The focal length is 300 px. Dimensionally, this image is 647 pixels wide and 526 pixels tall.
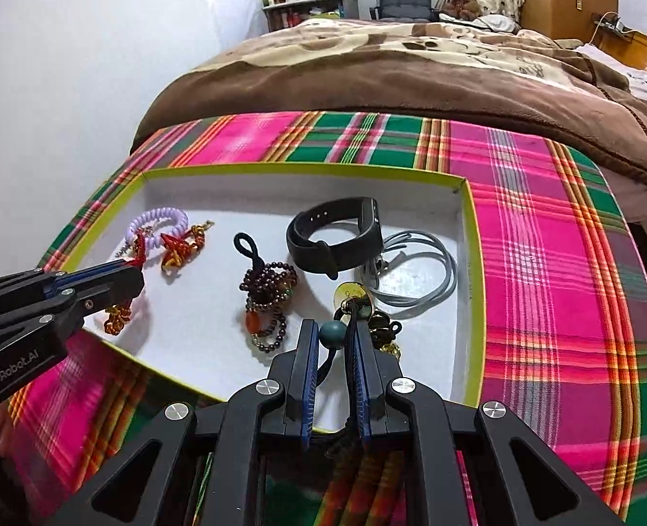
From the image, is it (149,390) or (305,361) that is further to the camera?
(149,390)

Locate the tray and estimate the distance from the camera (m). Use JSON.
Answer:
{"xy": [473, 269], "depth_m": 0.130}

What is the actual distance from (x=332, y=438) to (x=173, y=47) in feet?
6.516

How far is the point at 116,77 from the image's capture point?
0.999 m

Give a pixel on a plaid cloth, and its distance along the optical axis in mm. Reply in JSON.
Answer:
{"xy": [550, 244], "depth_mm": 159}

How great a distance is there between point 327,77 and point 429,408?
69.4cm

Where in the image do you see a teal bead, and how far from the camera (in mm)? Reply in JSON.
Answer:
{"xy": [332, 332], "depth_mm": 119}

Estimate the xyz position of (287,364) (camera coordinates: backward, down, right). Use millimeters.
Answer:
(-93, 34, -12)

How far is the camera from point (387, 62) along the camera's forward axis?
0.603m

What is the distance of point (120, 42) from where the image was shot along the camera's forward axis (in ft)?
3.013

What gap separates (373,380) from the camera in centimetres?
8.4

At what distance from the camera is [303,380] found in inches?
3.31

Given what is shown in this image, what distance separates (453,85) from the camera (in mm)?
503

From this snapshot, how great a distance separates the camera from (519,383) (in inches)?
4.46

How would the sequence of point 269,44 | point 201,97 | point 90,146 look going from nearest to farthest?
point 201,97 → point 269,44 → point 90,146

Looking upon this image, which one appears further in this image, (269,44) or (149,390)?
(269,44)

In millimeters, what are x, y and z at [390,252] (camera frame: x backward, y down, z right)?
(-173, -6, 40)

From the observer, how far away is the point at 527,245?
0.532 ft

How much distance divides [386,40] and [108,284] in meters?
1.050

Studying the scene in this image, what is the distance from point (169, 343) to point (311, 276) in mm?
95
